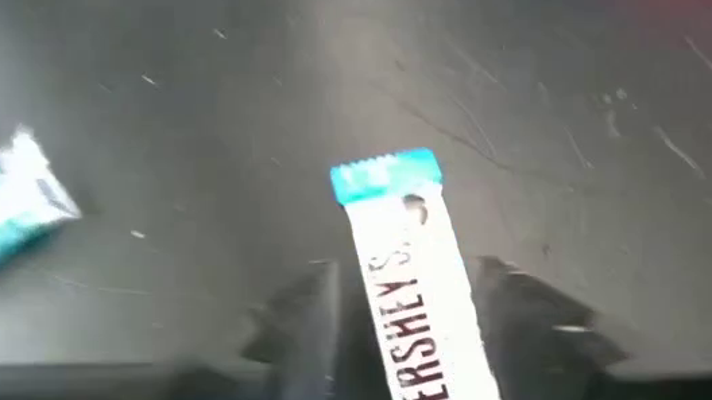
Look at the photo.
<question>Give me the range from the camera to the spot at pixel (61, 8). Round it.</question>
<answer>18 cm</answer>
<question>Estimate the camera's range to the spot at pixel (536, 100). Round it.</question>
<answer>15 cm</answer>
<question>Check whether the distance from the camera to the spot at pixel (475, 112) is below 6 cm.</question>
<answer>No</answer>
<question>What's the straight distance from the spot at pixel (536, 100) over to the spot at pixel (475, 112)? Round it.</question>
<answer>2 cm</answer>
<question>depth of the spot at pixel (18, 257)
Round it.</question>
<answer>16 cm</answer>
